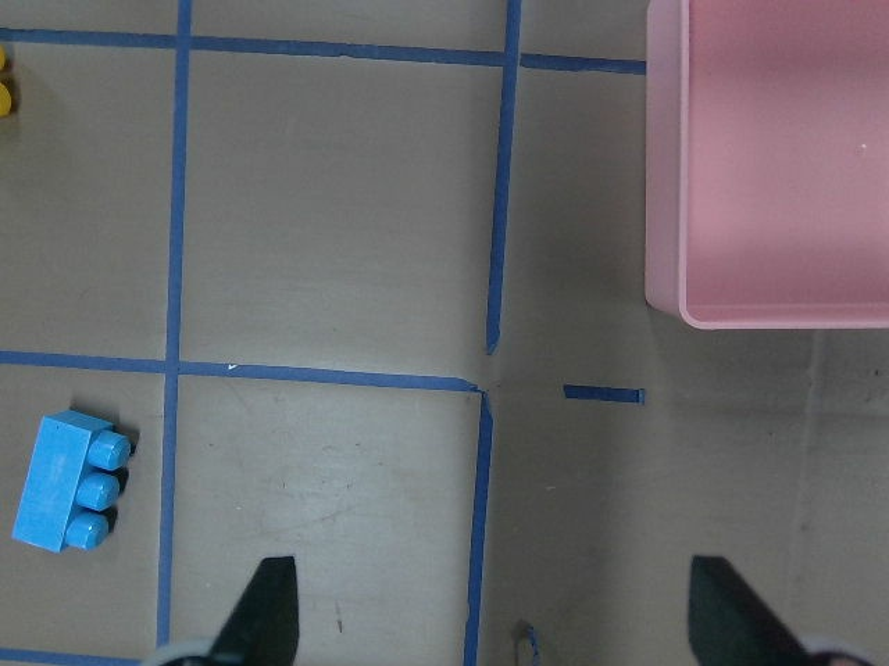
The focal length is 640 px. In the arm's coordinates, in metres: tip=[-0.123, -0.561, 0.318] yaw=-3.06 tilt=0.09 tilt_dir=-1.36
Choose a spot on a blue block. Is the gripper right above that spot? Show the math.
Blue block: at (72, 483)
Where the gripper would land: (474, 402)
Gap right in the picture ≈ -0.290 m
Gap up in the picture ≈ -0.051 m
Picture right, in the arm's axes = (cos(yaw), sin(yaw)) = (cos(-3.06), sin(-3.06)) = (-0.997, -0.082)
Picture up, in the arm's axes = (-sin(yaw), cos(yaw)) = (0.082, -0.997)
Move = gap right × picture right + gap up × picture up = -0.290 × (-0.997, -0.082) + (-0.051) × (0.082, -0.997) = (0.285, 0.075) m
Target = tip + move = (-0.123, -0.561) + (0.285, 0.075) = (0.162, -0.486) m
Length of the move = √(0.285² + 0.075²) = 0.295 m
Lined up (within 0.02 m)? 0.295 ≥ 0.02, so no
